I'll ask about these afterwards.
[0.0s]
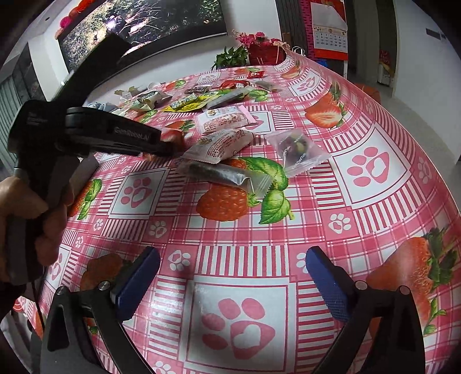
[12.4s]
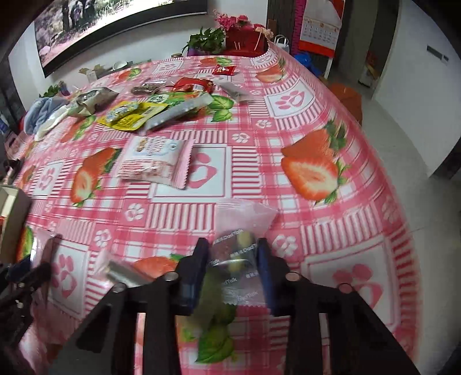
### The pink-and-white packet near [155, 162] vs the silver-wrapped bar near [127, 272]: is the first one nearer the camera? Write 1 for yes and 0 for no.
0

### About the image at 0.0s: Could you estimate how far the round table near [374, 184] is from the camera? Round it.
Roughly 11 centimeters

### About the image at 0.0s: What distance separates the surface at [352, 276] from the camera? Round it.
Roughly 8 centimeters

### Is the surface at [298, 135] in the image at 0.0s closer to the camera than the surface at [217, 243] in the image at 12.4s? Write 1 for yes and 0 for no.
0

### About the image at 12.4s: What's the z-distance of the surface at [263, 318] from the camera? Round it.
Roughly 9 centimeters

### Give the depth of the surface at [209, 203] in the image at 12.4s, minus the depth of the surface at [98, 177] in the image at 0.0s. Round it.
-8 centimeters

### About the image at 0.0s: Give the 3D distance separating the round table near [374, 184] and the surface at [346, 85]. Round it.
Roughly 12 centimeters

